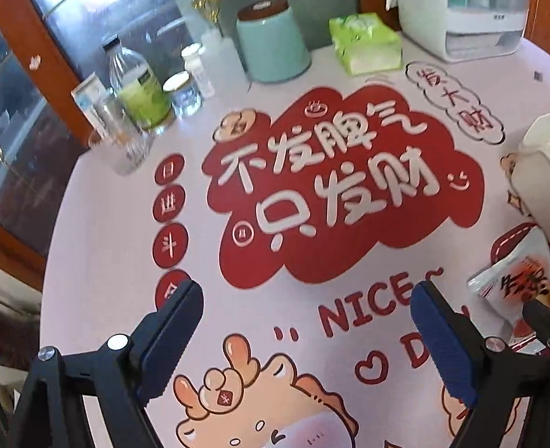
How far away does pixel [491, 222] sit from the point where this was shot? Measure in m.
about 0.236 m
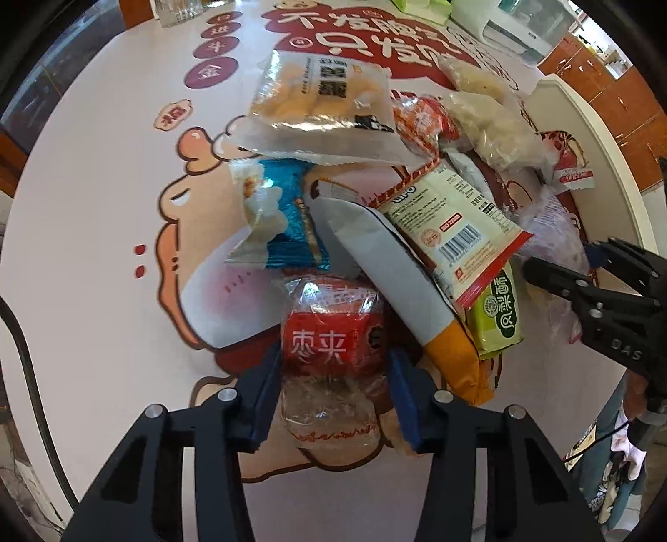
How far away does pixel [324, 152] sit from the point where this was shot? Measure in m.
about 0.124 m
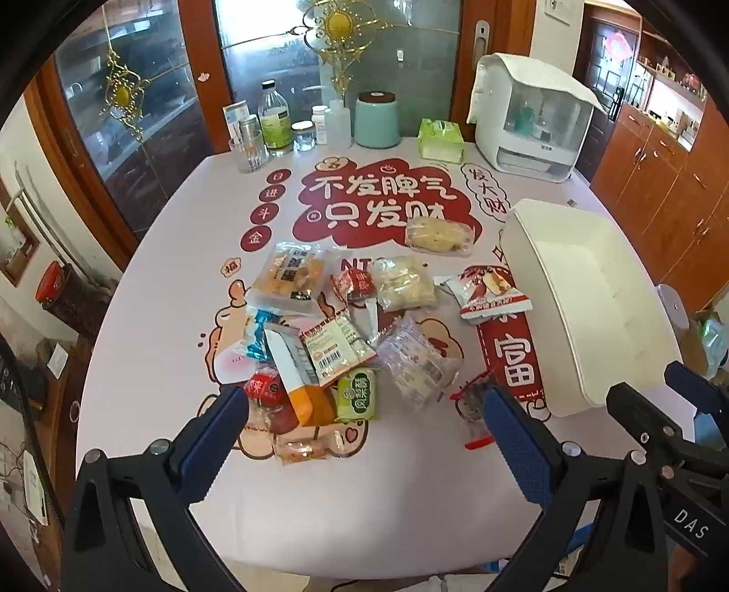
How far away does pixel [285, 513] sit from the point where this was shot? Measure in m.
about 0.225 m
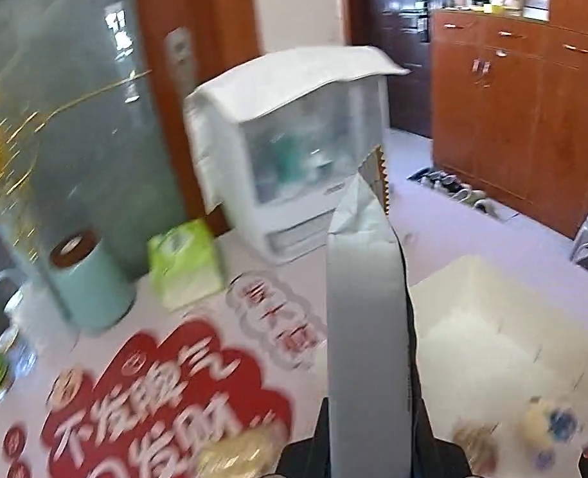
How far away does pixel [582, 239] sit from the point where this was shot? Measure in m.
about 1.128 m
